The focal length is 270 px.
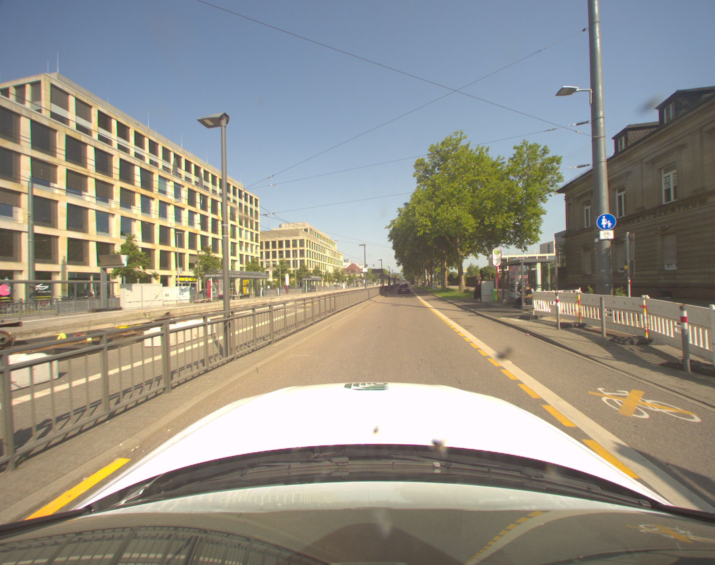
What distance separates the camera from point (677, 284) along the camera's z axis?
1486 cm

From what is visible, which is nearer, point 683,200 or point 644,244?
point 683,200

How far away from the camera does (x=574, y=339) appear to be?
6.79 meters

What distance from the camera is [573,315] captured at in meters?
8.75

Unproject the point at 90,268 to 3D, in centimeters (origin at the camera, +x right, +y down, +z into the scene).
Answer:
(-3150, -146, 3099)

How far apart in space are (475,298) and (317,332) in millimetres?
15645

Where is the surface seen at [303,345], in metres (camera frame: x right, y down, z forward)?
(-1.41, 1.52, 6.40)

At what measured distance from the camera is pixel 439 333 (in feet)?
27.1

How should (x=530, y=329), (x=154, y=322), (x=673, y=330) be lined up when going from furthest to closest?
(x=154, y=322)
(x=530, y=329)
(x=673, y=330)

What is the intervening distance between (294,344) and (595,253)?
25380mm

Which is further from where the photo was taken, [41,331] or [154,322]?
[154,322]

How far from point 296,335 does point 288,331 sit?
54 centimetres

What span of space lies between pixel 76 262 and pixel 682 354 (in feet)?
150

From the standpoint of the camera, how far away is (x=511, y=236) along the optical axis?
116 feet

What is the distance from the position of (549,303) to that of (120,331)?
16.8m

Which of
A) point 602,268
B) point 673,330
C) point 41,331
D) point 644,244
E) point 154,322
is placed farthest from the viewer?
point 602,268

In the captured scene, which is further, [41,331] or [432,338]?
[41,331]

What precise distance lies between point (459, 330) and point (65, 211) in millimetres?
41543

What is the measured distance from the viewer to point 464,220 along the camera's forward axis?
22935 millimetres

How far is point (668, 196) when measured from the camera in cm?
1638

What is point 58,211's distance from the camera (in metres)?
28.4

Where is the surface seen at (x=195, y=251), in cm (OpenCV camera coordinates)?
(-2931, -517, 4708)

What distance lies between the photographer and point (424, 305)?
18653 millimetres
